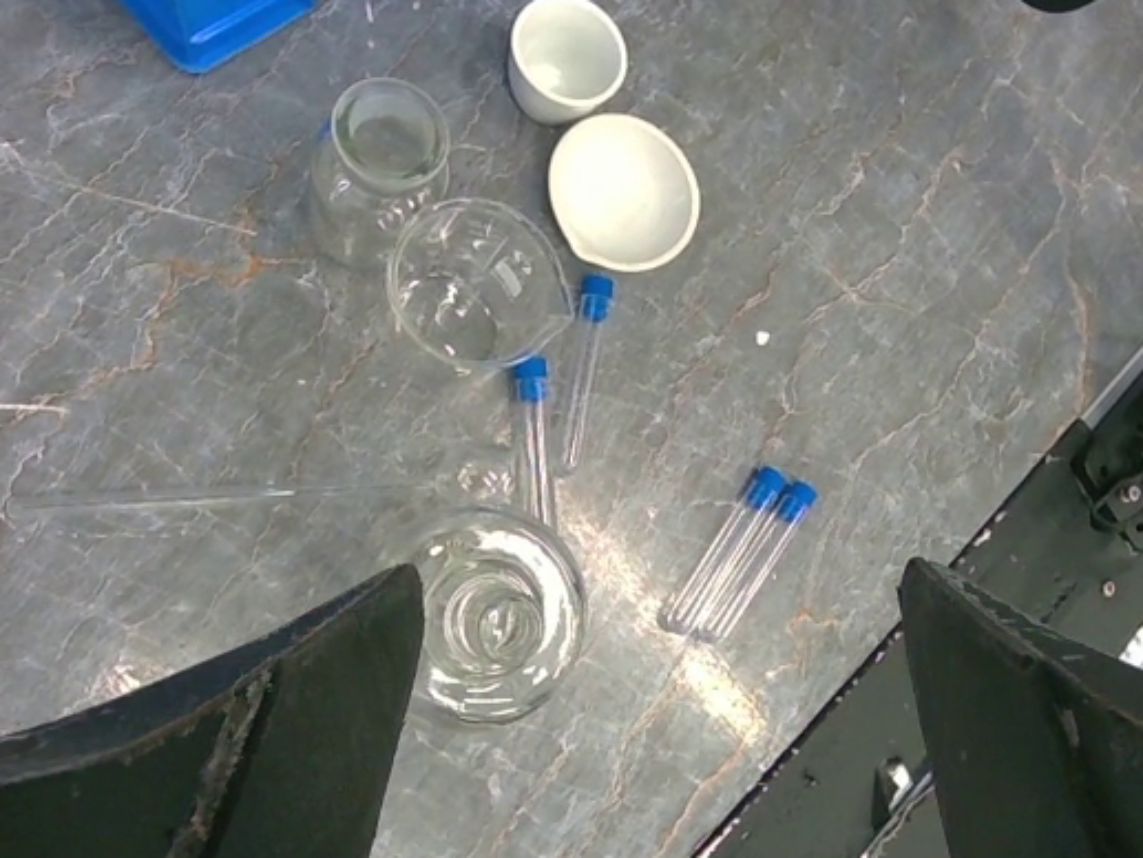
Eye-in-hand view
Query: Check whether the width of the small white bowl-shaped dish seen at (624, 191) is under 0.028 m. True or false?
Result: false
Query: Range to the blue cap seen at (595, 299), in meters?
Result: 0.36 m
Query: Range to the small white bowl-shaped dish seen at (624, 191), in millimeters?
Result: 363 mm
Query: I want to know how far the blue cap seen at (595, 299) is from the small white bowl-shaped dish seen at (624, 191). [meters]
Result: 0.05 m
